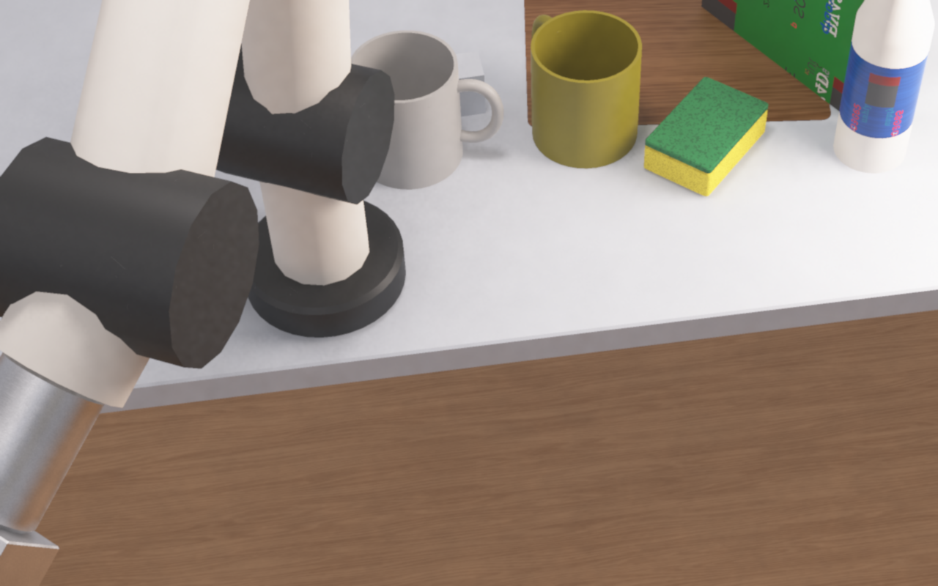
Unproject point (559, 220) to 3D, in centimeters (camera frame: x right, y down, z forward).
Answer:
(7.4, -5.9, 133.5)

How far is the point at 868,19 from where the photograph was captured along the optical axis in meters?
1.26

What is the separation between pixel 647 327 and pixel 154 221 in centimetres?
56.4

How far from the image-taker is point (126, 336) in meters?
0.80

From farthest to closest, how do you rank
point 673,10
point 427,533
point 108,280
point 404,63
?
1. point 427,533
2. point 673,10
3. point 404,63
4. point 108,280

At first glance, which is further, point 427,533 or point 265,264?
point 427,533

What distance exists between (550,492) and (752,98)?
2.812 ft

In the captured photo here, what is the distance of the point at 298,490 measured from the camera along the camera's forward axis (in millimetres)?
2124

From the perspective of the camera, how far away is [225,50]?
2.774 ft

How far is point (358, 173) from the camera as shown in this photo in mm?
1158

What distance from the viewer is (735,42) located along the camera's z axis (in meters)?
1.47

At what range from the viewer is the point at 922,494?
2.08 m

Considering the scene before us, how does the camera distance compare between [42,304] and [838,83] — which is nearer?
[42,304]

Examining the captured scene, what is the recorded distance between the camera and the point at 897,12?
1.24m

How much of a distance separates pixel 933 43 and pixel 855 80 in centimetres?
20.1

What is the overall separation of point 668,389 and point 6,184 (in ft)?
4.93

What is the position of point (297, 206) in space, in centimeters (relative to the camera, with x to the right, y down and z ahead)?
(-12.5, -6.3, 118.8)
